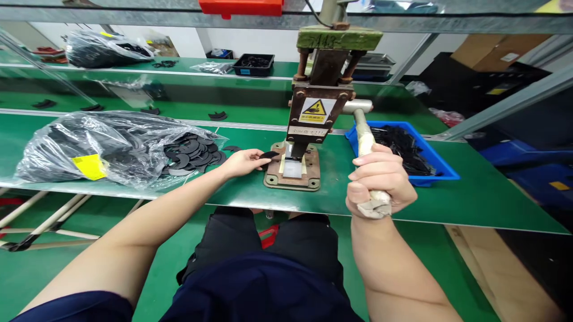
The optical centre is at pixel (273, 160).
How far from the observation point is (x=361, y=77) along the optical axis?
3.099ft

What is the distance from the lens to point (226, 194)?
0.412 m

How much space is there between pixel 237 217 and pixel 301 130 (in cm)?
50.6

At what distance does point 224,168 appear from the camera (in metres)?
0.337

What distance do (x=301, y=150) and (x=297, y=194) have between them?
181 millimetres

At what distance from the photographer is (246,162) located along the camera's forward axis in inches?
14.29

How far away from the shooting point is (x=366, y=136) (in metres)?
0.228

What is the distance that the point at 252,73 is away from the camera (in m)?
1.013

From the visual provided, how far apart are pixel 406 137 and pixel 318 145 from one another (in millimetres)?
315

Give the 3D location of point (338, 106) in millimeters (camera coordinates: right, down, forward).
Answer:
(97, -107, 213)

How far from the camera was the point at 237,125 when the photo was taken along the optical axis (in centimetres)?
57.5

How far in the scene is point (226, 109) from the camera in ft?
9.574

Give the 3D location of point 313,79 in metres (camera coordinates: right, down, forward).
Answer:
(0.053, -0.140, 0.187)

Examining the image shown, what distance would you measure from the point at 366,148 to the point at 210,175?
1.013ft

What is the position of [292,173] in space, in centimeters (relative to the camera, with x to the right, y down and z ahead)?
(5.3, 4.9, 39.6)

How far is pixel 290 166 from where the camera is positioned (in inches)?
16.28
